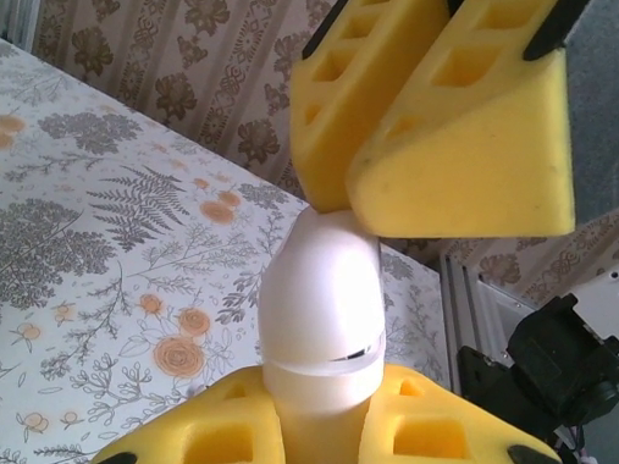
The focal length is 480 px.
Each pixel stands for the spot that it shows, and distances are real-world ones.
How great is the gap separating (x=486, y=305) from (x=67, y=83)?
0.651 metres

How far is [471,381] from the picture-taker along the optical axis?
502 mm

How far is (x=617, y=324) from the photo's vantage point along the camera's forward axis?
36.9 cm

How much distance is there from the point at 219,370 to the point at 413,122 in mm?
338

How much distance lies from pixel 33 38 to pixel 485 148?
82.2cm

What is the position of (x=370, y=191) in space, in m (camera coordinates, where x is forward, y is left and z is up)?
(0.080, -0.010, 0.007)

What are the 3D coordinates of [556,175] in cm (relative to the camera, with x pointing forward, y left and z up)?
(7.3, -3.8, 0.9)

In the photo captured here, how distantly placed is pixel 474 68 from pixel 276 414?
67mm

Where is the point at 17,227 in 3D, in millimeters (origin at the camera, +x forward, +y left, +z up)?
(397, 245, 4)

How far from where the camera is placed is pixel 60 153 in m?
0.505

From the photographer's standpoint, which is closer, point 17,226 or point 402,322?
point 17,226

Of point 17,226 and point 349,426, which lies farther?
point 17,226

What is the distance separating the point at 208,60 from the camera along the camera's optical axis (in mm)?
676

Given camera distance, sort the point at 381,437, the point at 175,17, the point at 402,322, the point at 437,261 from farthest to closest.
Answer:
the point at 437,261 → the point at 175,17 → the point at 402,322 → the point at 381,437

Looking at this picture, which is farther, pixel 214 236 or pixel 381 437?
pixel 214 236

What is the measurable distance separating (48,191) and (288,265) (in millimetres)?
448

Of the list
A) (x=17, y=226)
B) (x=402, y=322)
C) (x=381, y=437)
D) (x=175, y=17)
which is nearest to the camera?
(x=381, y=437)

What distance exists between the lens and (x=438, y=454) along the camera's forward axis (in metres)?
0.072

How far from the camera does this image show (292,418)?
0.076 meters

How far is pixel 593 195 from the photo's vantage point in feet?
0.262

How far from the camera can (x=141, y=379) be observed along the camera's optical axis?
34.1 centimetres

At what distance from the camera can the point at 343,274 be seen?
0.075 meters

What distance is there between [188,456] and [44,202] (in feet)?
1.434
